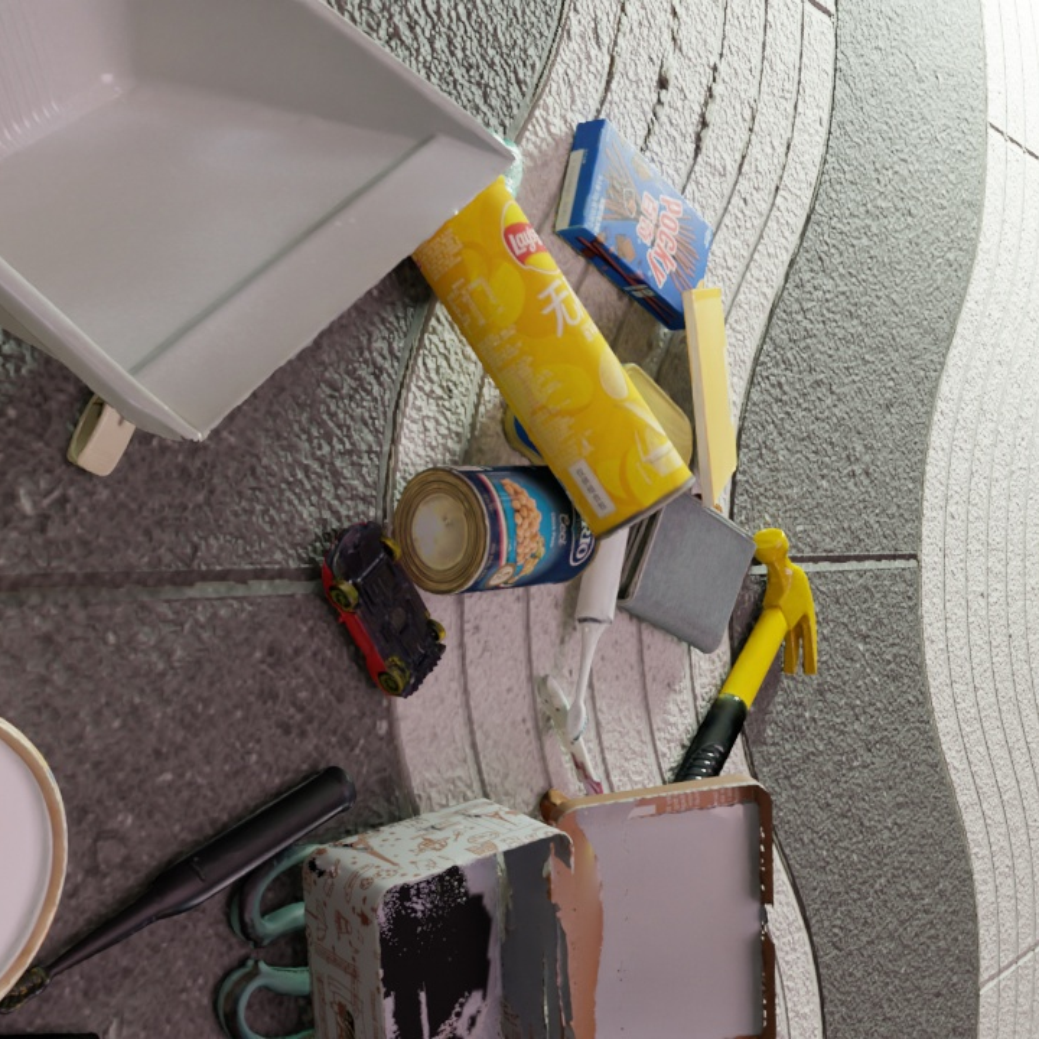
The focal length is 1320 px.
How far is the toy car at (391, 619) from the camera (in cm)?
74.1
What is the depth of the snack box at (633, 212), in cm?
94.6
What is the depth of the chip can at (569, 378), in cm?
76.3
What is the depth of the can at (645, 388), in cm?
86.2
